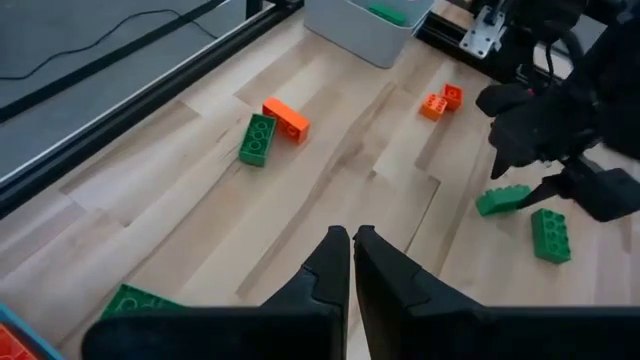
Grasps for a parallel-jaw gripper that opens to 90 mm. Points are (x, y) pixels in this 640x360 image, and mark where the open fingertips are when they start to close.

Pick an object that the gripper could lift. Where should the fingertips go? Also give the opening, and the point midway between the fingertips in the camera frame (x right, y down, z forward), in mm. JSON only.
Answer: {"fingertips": [[243, 120], [281, 151]], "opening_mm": 69, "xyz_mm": [-78, -60, 414]}

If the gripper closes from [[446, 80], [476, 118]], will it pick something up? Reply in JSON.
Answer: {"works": false, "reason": "slips"}

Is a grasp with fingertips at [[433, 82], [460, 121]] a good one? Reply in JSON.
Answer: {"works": true}

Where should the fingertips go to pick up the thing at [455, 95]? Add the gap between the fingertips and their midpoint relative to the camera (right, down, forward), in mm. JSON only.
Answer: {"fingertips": [[422, 91], [452, 121]], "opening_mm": 70, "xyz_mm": [181, -122, 509]}

